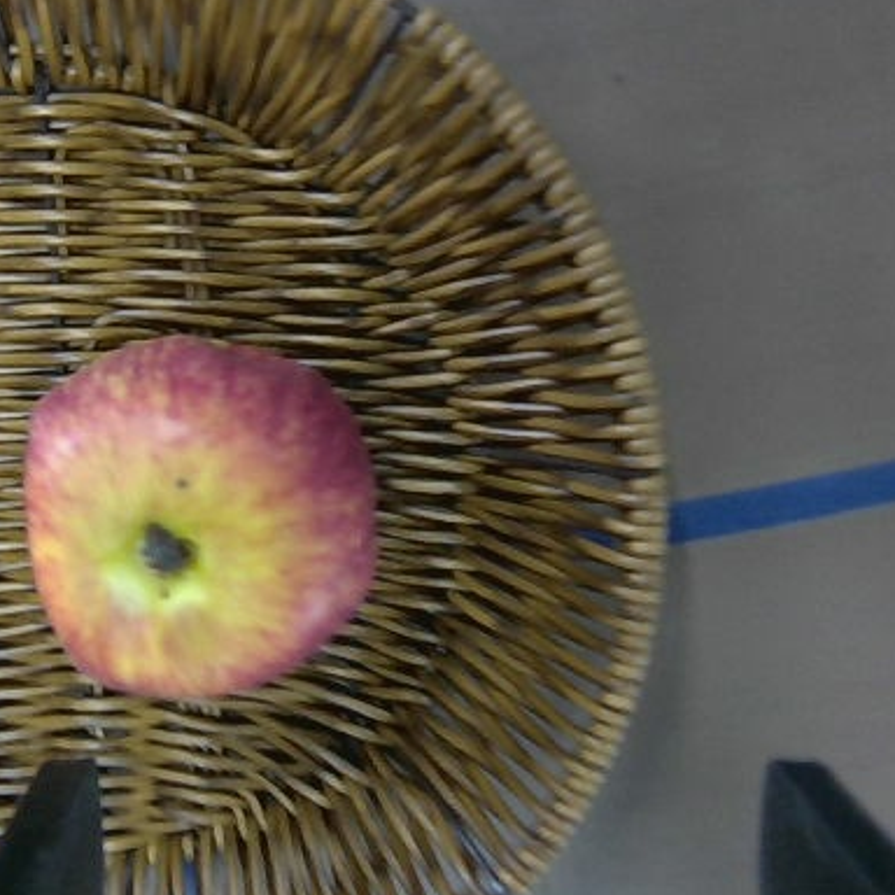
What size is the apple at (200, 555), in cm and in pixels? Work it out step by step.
True size: about 7.2 cm
Opposite edges: (200, 339), (200, 698)
Size in the image = 698 - 339 = 359 px
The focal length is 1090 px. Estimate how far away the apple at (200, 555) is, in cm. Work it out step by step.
Distance from the camera = focal length * true size / size in the image = 1090 * 7.2 / 359 = 21.9 cm
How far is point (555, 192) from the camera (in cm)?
21.6
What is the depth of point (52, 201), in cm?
25.3
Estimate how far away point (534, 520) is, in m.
0.250
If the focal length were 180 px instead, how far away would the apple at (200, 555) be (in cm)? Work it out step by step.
Distance from the camera = focal length * true size / size in the image = 180 * 7.2 / 359 = 3.6 cm
